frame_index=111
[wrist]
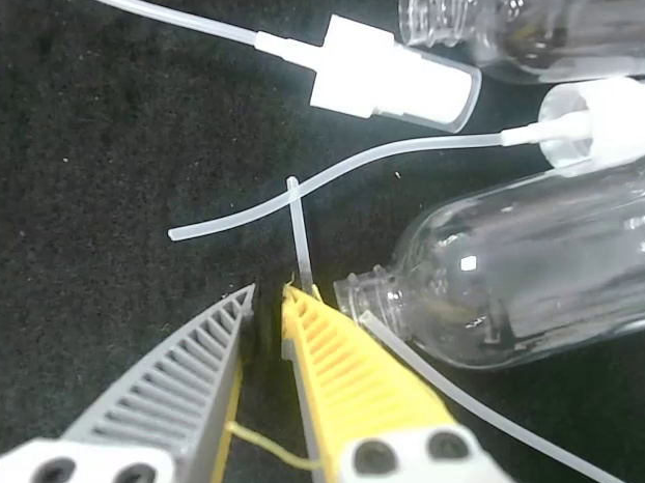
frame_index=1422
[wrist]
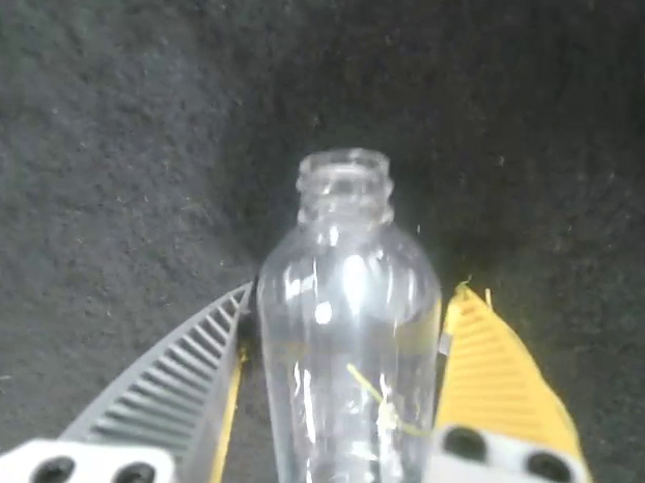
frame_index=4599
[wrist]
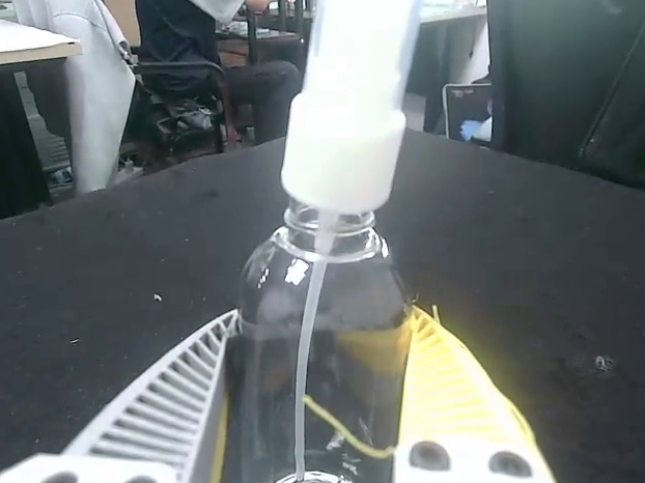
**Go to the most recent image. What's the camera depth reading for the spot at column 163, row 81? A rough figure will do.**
Approx. 165cm

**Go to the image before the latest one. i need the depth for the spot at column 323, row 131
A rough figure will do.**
Approx. 11cm

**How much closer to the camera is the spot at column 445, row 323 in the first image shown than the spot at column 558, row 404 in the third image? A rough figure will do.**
8cm

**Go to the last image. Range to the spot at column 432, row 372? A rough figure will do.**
Approx. 10cm

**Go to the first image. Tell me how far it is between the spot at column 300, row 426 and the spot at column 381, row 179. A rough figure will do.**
Approx. 7cm

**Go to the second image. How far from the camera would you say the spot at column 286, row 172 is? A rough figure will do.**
Approx. 12cm

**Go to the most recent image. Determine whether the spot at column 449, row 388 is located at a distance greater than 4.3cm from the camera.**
Yes

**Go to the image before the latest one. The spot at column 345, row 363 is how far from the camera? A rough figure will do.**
Approx. 10cm

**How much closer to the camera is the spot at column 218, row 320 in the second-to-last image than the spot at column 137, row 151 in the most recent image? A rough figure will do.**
175cm

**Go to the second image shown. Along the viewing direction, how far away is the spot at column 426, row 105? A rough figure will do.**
Approx. 11cm

